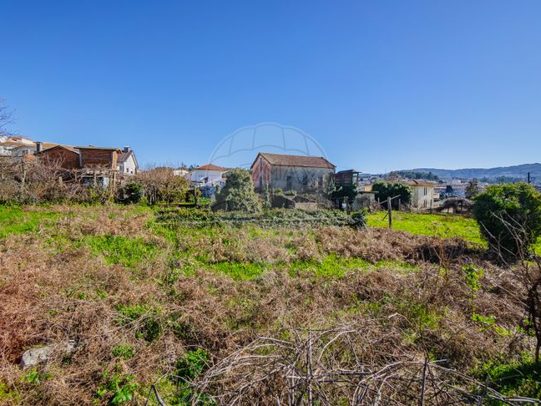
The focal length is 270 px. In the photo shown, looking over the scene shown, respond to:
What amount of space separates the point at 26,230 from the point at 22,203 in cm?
776

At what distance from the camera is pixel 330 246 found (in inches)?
313

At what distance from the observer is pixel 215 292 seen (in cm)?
487

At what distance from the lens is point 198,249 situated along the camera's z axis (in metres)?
7.33

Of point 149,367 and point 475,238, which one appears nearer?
point 149,367

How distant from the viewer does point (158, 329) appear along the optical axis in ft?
11.8

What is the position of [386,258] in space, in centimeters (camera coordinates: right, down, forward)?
(323, 156, 747)

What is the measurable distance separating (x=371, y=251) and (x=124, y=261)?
6511 millimetres

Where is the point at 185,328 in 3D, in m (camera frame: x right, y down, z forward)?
(-1.17, 1.74, 3.67)

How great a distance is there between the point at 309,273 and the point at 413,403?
13.0 ft

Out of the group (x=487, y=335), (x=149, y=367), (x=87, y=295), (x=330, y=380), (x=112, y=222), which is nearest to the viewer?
(x=330, y=380)

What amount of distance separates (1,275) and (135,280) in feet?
7.12

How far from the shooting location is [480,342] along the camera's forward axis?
330 cm

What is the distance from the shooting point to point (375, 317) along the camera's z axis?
161 inches

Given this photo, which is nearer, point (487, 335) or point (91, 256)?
point (487, 335)

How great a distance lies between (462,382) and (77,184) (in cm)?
1899

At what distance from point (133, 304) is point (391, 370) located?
3.76 m

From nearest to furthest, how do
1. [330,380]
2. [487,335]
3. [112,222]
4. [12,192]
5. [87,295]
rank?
[330,380], [487,335], [87,295], [112,222], [12,192]

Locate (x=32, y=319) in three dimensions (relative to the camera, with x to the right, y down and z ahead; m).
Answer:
(-3.09, 1.51, 3.43)

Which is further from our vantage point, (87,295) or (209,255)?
(209,255)

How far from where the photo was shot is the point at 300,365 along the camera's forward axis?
7.61ft

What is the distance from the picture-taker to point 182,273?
563 centimetres

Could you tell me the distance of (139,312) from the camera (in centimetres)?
389
